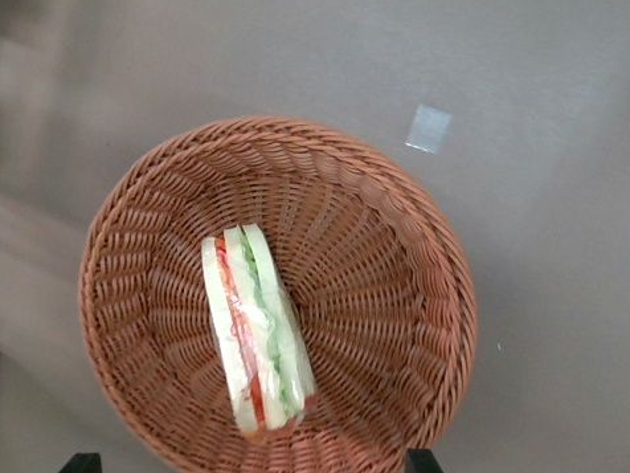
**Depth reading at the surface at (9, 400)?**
I'd estimate 47.4 cm.

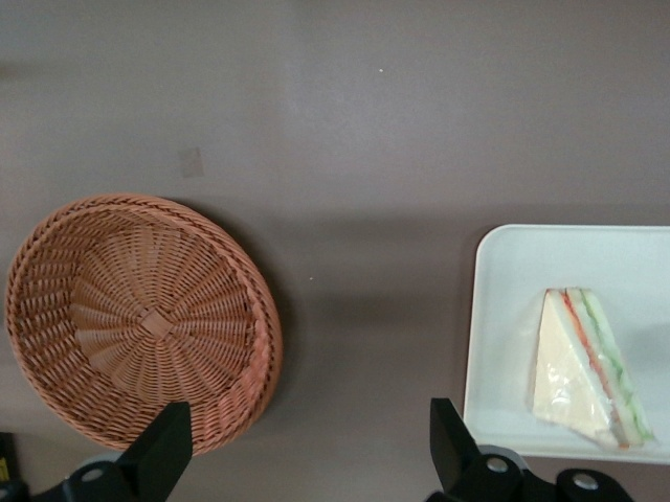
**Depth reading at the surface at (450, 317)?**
I'd estimate 44.3 cm.

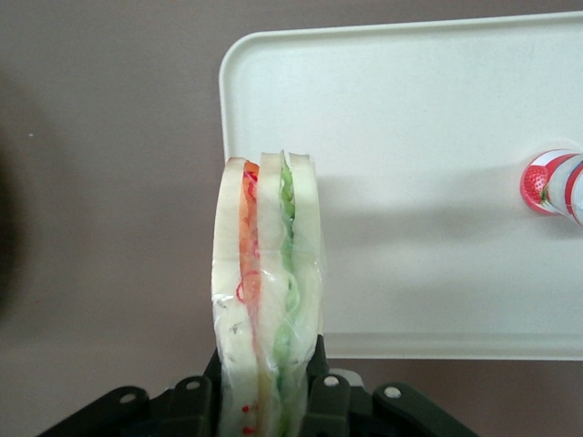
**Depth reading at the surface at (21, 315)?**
I'd estimate 33.7 cm.

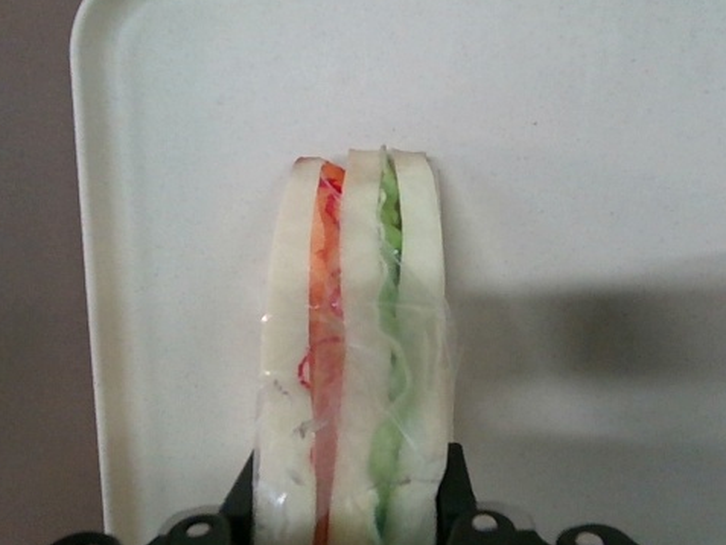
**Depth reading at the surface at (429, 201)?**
I'd estimate 16.4 cm.

